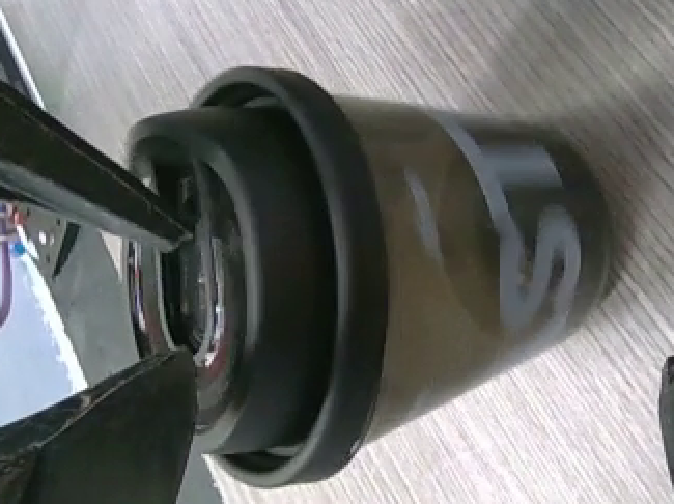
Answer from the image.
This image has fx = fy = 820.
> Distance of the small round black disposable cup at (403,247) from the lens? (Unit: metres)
~0.154 metres
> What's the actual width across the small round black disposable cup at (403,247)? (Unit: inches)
~4.3 inches
